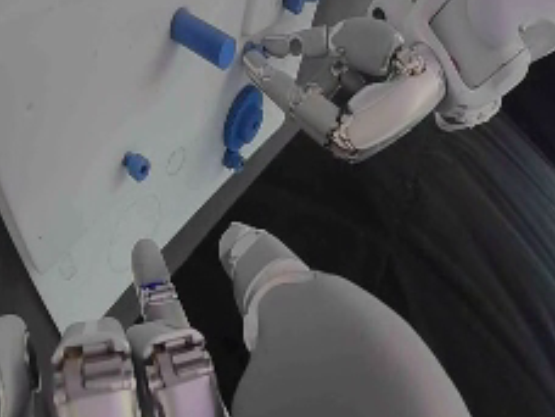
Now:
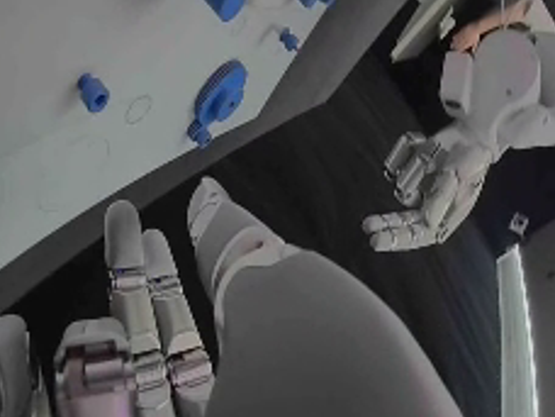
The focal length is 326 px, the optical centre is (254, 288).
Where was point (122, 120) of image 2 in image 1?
[165, 175]
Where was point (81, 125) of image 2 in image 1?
[133, 193]
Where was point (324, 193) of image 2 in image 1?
[371, 168]
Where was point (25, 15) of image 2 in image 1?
[71, 130]
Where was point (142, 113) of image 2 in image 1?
[181, 163]
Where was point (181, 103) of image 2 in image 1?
[211, 141]
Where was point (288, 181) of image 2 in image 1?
[333, 169]
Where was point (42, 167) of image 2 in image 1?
[109, 236]
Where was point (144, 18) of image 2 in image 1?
[161, 90]
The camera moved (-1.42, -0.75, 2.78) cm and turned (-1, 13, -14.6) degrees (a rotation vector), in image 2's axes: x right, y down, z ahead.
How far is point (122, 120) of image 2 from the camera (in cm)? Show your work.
In image 1: (165, 175)
Lens distortion: too large to triangulate
Depth ≈ 20.9 cm
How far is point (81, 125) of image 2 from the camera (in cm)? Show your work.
In image 1: (133, 193)
Lens distortion: too large to triangulate
Depth ≈ 17.5 cm
